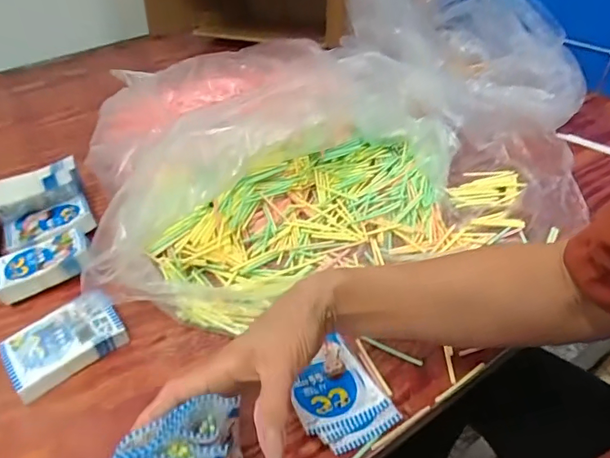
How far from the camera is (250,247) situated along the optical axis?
53.1 cm

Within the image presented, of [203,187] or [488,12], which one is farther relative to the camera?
[488,12]

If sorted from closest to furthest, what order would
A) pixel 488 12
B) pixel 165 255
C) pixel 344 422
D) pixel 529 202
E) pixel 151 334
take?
pixel 344 422, pixel 151 334, pixel 165 255, pixel 529 202, pixel 488 12

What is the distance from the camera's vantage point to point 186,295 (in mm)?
429

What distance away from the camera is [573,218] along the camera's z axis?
53.5cm

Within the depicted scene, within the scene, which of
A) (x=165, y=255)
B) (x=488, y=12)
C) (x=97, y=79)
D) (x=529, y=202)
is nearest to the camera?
(x=165, y=255)

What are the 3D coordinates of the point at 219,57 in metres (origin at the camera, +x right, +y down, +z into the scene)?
(-0.140, -0.278, 0.707)

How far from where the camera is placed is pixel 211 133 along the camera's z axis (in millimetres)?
467

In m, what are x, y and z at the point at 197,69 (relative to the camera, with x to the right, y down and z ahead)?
(-0.165, -0.244, 0.669)

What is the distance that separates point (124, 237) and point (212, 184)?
108 mm

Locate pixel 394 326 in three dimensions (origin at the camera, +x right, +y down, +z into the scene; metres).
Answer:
(0.069, 0.076, 0.349)

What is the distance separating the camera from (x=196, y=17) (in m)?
1.20

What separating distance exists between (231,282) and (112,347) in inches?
5.43

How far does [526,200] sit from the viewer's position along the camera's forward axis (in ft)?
1.89

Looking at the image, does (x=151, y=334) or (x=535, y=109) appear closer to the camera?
(x=151, y=334)

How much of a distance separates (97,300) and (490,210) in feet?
1.54

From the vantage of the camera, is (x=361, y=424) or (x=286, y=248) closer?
(x=361, y=424)

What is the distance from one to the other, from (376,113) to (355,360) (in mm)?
348

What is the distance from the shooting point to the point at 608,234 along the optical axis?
0.990 feet

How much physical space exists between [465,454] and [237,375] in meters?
0.58

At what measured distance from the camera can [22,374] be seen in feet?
1.27

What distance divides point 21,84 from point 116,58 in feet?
0.72

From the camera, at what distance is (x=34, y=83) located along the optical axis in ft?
3.07
